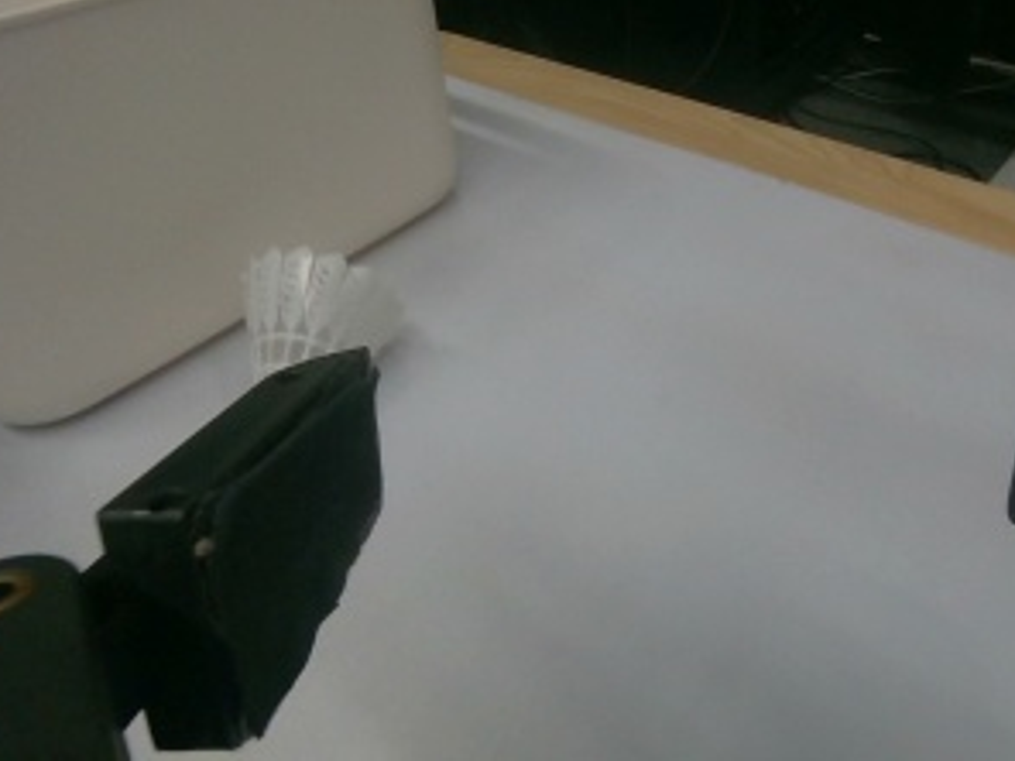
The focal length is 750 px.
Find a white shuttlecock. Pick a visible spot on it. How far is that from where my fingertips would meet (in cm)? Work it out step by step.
Where the fingertips would meet: at (678, 406), depth ≈ 11.2 cm
White shuttlecock: at (324, 310), depth ≈ 27.6 cm
Forward = object depth − fingertip depth = 27.6 − 11.2 = 16.4 cm
Right of the fingertips ≈ -11.8 cm
Down from the fingertips ≈ -2.3 cm
Total distance = √(forward² + right² + down²) = √(16.4² + (-11.8)² + (-2.3)²) = 20.3 cm
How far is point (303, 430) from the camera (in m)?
0.069
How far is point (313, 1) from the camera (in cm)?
28.9
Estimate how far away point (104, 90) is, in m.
0.245
